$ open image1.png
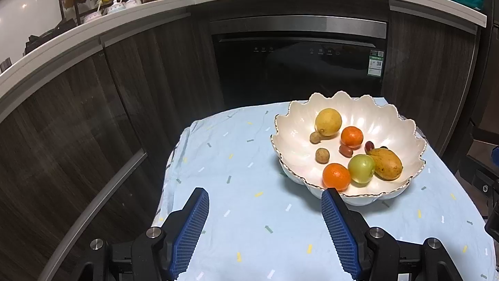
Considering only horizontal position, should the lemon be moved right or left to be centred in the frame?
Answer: Left
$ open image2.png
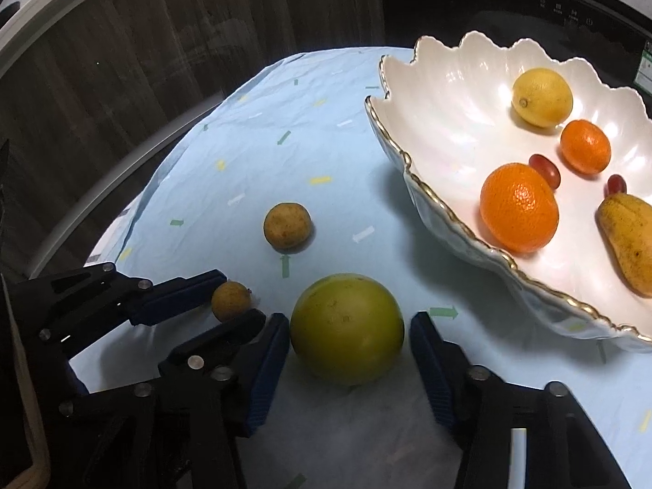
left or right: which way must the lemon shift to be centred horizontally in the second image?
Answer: Left
